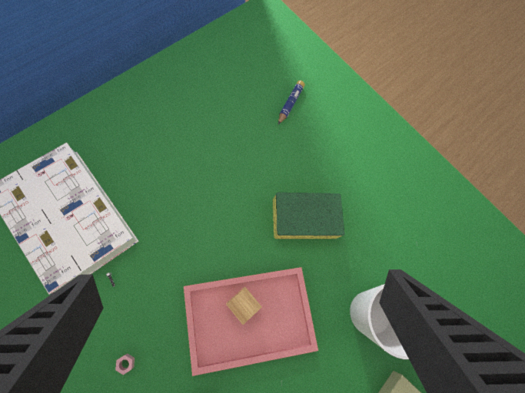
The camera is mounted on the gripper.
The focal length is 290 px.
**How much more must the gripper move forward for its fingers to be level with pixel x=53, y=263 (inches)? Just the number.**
8.6

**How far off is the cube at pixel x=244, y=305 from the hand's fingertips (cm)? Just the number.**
27.9

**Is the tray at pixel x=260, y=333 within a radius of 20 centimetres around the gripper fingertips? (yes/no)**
No

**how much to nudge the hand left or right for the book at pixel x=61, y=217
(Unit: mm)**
left 241

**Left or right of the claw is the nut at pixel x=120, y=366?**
left

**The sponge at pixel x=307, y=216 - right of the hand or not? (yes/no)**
Yes

